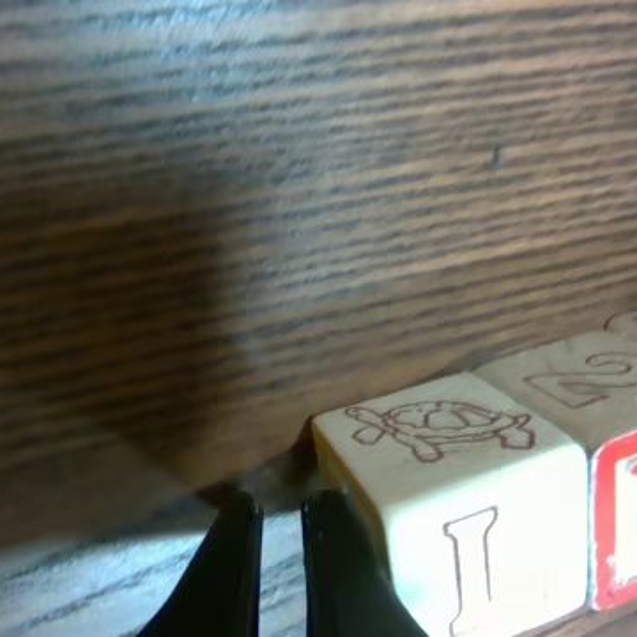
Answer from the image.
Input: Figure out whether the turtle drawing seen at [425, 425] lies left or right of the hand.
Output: right
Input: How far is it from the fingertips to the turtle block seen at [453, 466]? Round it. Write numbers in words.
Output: three centimetres
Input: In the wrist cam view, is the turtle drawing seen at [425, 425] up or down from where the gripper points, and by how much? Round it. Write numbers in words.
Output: up: two centimetres
